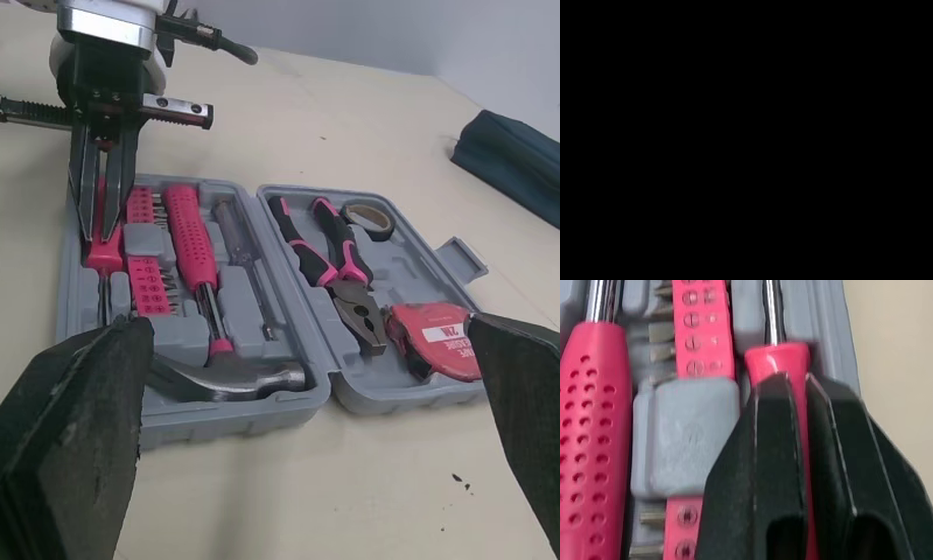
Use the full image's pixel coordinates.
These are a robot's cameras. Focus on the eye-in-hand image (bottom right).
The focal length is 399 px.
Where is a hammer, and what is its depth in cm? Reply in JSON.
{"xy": [588, 443], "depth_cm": 9.6}
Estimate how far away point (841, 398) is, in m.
0.08
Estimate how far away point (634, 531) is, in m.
0.09
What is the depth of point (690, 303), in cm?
11.1
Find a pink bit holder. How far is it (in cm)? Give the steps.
Location: (695, 299)
Edges: (673, 314), (728, 311)
Apparent size = √((728 − 673)² + (314 − 311)²) = 55 px
True size ≈ 1.6 cm
Depth = focal length × true size / apparent size = 399 × 1.6 / 55 = 11.6 cm
